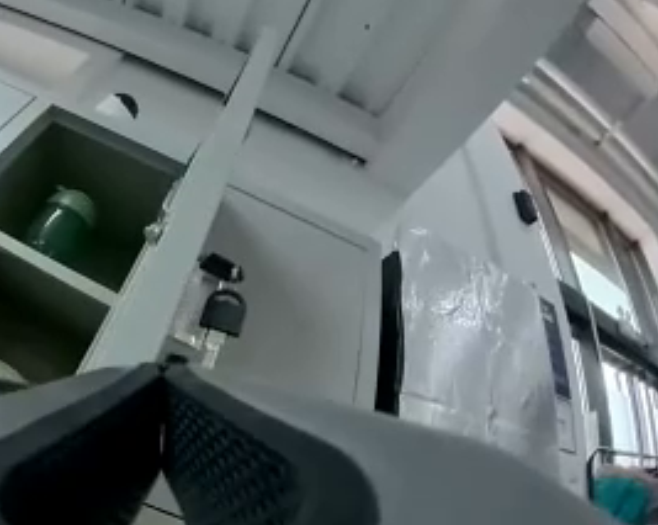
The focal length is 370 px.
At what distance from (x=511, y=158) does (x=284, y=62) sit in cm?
181.2

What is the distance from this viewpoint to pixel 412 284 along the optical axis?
67.3 centimetres

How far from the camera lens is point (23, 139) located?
373mm

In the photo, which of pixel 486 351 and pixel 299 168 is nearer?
pixel 486 351

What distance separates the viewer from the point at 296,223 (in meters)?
0.568

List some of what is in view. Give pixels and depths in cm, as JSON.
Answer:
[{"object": "open locker", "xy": [3, 262], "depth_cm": 36.3}]

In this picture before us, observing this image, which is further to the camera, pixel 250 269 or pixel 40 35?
pixel 40 35

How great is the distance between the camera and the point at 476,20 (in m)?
1.111

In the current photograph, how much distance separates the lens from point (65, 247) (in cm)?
44.1

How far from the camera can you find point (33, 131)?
38.9 centimetres

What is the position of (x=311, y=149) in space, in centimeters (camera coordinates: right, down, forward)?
(-5.2, -43.8, 145.7)

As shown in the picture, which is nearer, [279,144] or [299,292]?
[299,292]

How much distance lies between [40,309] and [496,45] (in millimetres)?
1379

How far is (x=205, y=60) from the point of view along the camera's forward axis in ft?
3.964

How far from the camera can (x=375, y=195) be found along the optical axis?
4.972 feet

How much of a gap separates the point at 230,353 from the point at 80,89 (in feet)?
3.629

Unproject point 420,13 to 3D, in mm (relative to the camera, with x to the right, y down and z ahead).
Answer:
(393, -858, 1242)

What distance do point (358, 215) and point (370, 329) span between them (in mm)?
893
